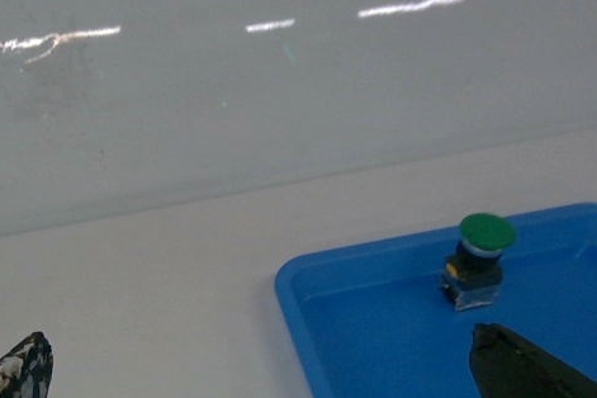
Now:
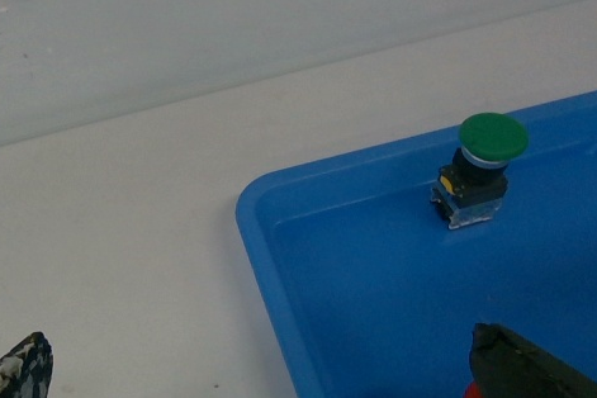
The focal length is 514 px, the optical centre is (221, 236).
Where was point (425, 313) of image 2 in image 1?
[436, 378]
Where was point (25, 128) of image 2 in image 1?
[92, 210]
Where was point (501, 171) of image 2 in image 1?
[496, 260]
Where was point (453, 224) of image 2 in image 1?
[458, 306]
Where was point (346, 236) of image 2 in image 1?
[367, 311]
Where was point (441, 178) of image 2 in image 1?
[447, 265]
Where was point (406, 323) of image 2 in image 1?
[419, 386]
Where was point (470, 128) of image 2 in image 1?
[469, 224]
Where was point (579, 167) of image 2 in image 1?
[567, 265]
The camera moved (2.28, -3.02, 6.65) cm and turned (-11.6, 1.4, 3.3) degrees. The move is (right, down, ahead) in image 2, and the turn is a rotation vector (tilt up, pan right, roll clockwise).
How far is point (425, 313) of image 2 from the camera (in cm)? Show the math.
In image 1: (436, 378)
Lens distortion: small
Corrected for the turn = (436, 378) rotated by (11.6, -1.4, -3.3) degrees = (419, 258)
Parallax in y = 258 - 313 = -55 px
Pixels from centre = 258 - 236 = 22 px
Depth = (focal length * move down - pixels from centre * move ahead) / parallax = (514 * (-3.02) - 22 * 6.65) / (-55) = (-1552.28 - 146.3) / (-55) = -1698.58 / (-55) = 30.9 cm
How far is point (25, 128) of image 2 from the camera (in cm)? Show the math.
In image 1: (92, 210)
Lens distortion: small
Corrected for the turn = (92, 210) rotated by (11.6, -1.4, -3.3) degrees = (70, 111)
Parallax in x = 70 - 25 = 45 px
Pixels from centre = 70 - 221 = -151 px
Depth = (focal length * move right - pixels from centre * move ahead) / parallax = (514 * 2.28 - (-151) * 6.65) / 45 = (1171.92 - (-1004.15)) / 45 = 2176.07 / 45 = 48.4 cm
